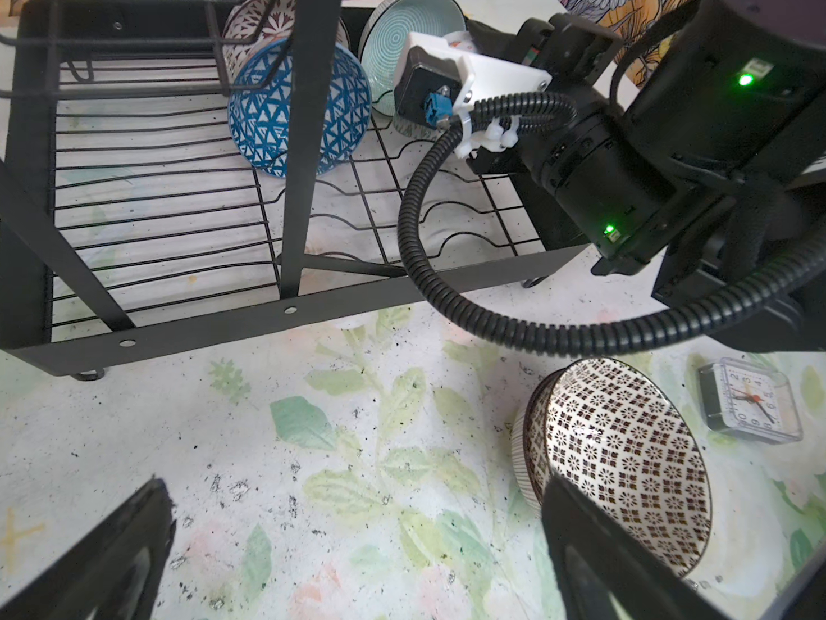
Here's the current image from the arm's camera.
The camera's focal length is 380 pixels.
- remaining gripper advance to the dish rack located at (164, 250): 0.224 m.
- horizontal and vertical end effector correction for the blue bowl located at (258, 114): Left by 0.077 m, then up by 0.066 m.
- L/R offset from the fingertips to the dish rack located at (164, 250): Left by 0.152 m.
- the clock located at (748, 402) side relative to gripper (left/right): Right.
- fingertips to the blue bowl located at (258, 114) along approach axis: 0.270 m.
